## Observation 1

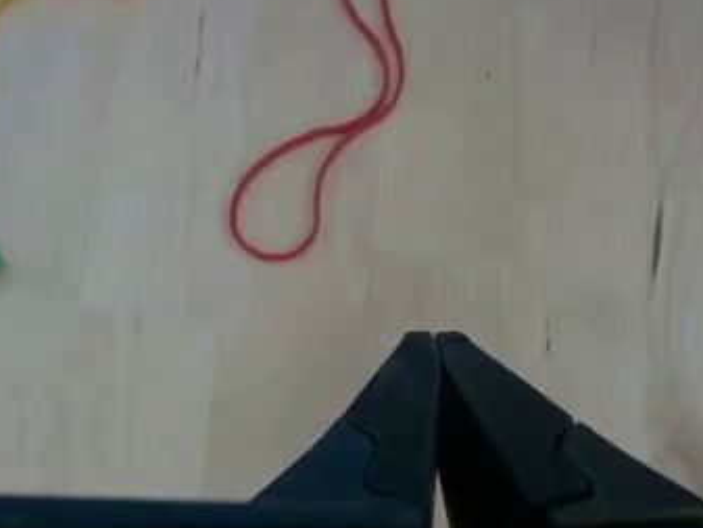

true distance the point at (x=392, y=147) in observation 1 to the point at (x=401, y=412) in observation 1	6.4 inches
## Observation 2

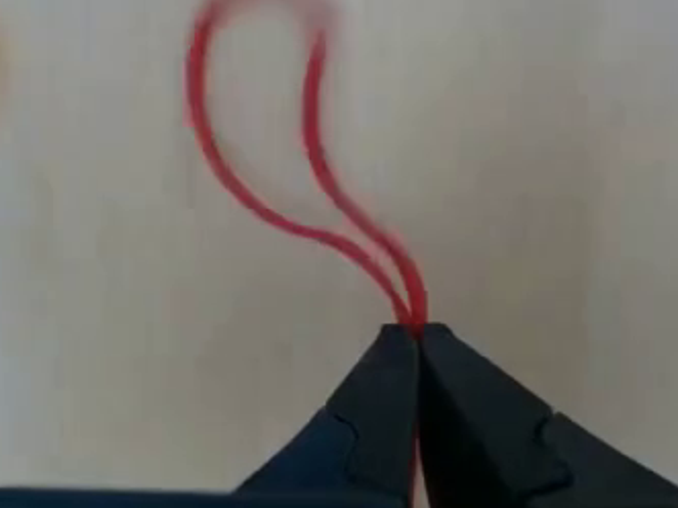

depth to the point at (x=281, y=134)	5.2 inches
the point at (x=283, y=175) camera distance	5.2 inches
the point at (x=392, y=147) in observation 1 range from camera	9.1 inches
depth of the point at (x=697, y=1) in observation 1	9.7 inches
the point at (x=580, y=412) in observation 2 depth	4.9 inches
